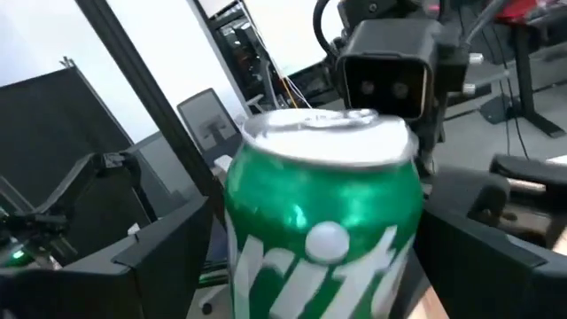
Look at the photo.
the spot at (306, 182) distance to camera ... 72 millimetres.
which farther the spot at (104, 212) vs the spot at (380, 164) ... The spot at (104, 212).
closer to camera (the spot at (154, 28) vs the spot at (81, 118)) ... The spot at (81, 118).
camera range to the spot at (192, 267) ... 86 millimetres.
the spot at (306, 182)–the spot at (154, 28) distance ... 3398 millimetres.
line length the spot at (81, 118) to the spot at (195, 261) ... 2413 millimetres.
the spot at (195, 261) distance from viewpoint ... 88 millimetres.
